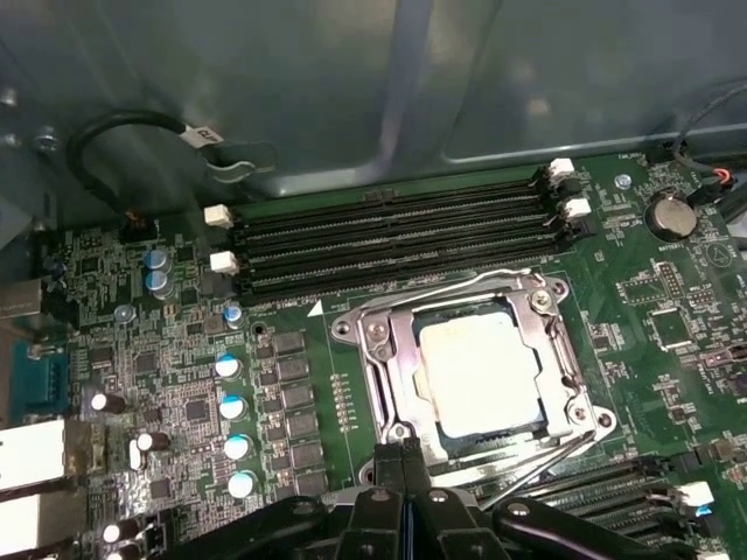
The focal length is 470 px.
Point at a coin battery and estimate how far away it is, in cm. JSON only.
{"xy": [675, 217], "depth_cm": 21.1}
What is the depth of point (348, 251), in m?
0.193
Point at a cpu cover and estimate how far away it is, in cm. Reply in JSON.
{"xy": [392, 376], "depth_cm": 17.5}
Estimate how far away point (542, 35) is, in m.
0.149
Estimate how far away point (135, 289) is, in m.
0.182
